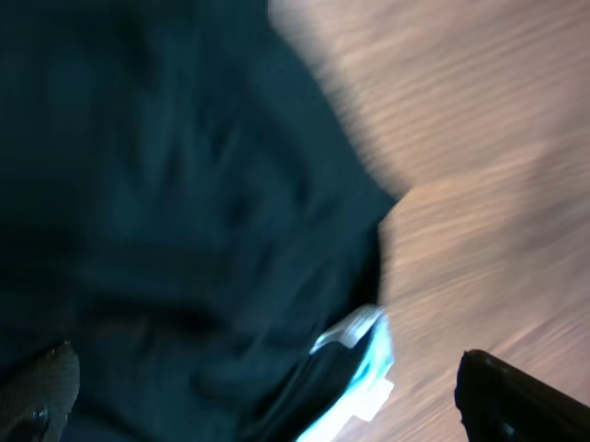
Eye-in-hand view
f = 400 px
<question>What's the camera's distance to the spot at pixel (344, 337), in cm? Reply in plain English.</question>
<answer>The estimated depth of the spot at pixel (344, 337) from the camera is 28.4 centimetres.</answer>
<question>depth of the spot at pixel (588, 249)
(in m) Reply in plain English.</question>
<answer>From the viewpoint of this photo, the spot at pixel (588, 249) is 0.373 metres away.</answer>
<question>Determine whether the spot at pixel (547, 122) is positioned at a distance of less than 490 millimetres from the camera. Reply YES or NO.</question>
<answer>YES</answer>
